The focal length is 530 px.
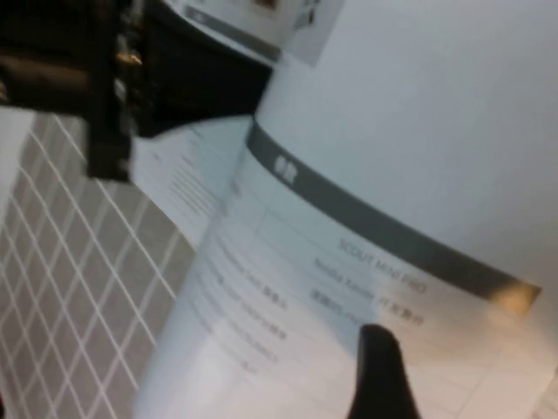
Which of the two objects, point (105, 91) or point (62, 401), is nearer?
point (105, 91)

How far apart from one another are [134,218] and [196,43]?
205 millimetres

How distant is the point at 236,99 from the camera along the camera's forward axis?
0.27 metres

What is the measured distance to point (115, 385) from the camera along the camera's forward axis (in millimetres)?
417

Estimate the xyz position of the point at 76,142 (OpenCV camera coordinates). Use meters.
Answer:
(-0.191, -0.075, 0.505)

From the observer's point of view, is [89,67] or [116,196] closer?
[89,67]

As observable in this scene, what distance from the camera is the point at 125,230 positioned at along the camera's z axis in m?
0.43

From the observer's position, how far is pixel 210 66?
25.7cm

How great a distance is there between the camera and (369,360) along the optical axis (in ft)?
0.33

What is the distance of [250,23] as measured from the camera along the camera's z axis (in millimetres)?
294

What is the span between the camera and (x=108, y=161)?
220 millimetres

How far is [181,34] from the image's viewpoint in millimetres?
249

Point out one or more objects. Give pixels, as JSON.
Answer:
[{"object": "page", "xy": [410, 156]}]

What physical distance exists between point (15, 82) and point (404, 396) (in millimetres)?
209

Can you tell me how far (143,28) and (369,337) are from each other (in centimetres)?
19.2

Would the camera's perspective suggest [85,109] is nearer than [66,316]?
Yes

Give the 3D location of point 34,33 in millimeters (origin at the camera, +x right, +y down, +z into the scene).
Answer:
(-102, -79, 225)
